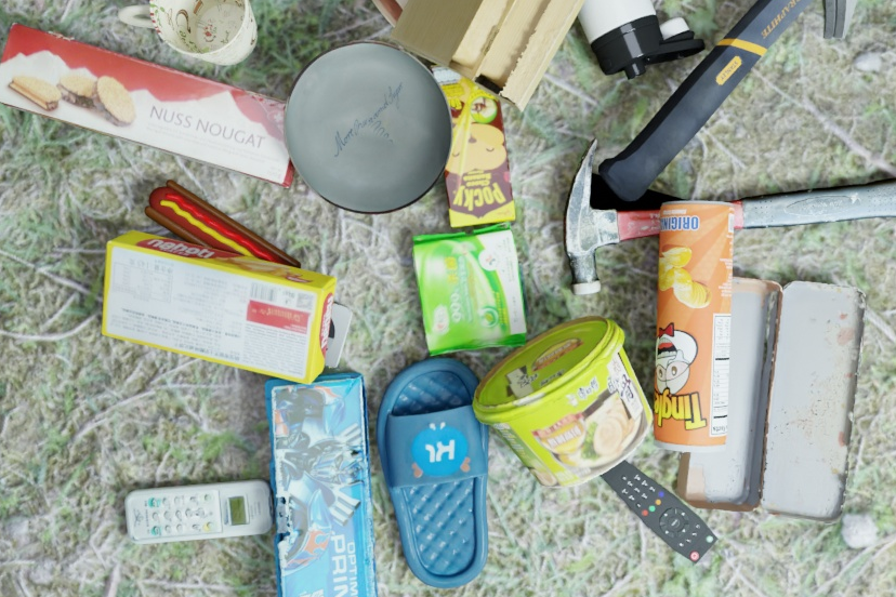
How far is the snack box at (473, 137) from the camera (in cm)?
90.9
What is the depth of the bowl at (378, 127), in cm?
88.5
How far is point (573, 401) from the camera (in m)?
0.813
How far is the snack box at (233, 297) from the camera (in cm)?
88.0
